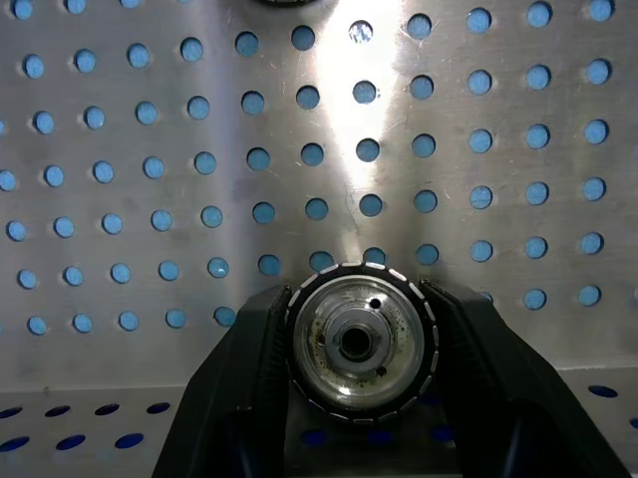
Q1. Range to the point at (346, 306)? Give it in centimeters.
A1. Looks like 9.5 cm.

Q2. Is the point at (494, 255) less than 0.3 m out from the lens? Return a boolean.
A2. True

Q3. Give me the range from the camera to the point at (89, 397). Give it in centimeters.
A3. That's 11.6 cm.

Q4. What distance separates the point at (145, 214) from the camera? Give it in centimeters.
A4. Looks like 11.6 cm.

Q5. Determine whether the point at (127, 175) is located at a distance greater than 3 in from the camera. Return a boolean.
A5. True

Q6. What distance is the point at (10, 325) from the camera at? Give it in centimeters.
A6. Maybe 12.3 cm.

